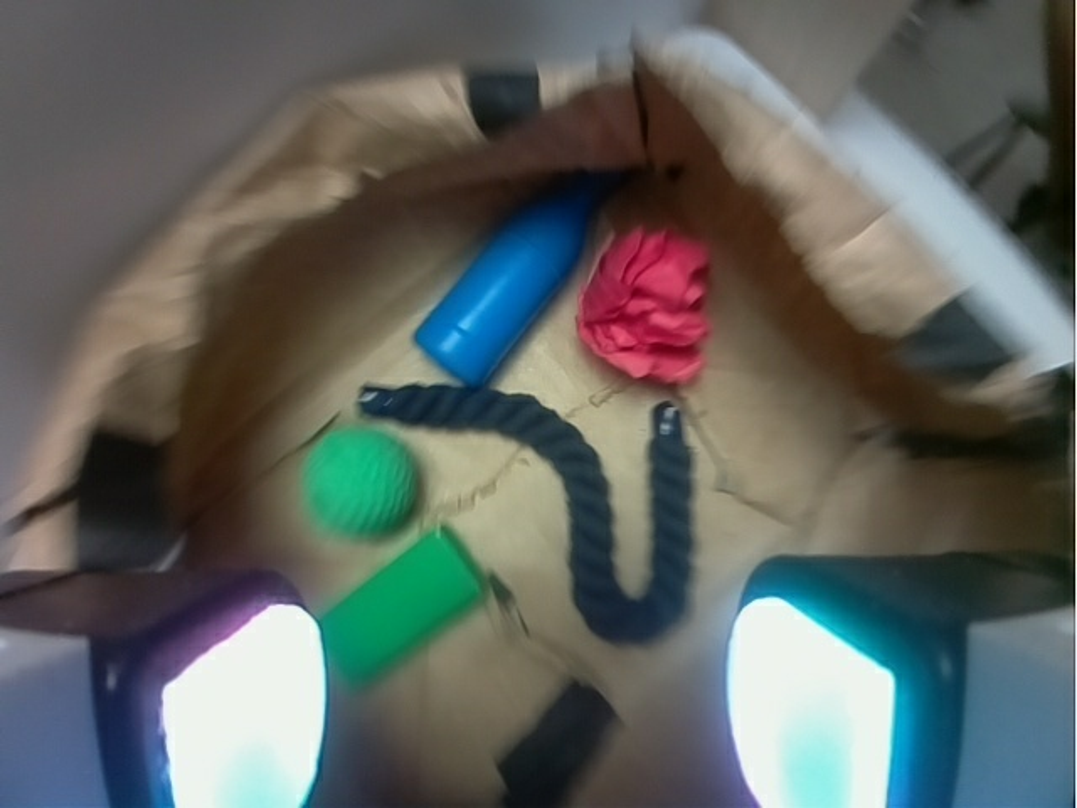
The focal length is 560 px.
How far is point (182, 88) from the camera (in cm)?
13.2
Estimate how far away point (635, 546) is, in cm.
21.9
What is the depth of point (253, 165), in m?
0.147
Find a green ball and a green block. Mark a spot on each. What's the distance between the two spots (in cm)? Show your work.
Green ball: at (360, 478), depth ≈ 18.8 cm
Green block: at (431, 584), depth ≈ 19.8 cm
Difference across the image ≈ 4.5 cm
Depth difference = 19.8 − 18.8 = 1.0 cm
Total distance = √(difference across the image² + depth difference²) = √(4.5² + 1.0²) = 4.6 cm
